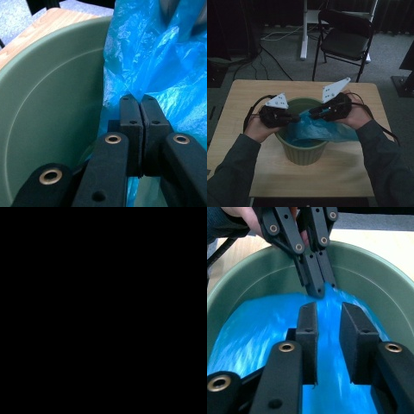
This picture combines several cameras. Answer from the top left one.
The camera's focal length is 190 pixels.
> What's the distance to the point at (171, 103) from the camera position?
11.2 cm
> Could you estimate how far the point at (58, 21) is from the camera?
55.7 cm
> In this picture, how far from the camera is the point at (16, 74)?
15.6 cm
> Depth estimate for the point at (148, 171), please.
8.2 cm
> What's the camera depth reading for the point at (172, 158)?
6.4 cm
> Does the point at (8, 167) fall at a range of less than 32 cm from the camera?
yep
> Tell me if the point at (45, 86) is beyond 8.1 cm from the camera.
yep
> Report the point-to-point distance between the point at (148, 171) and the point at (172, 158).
2.1 cm
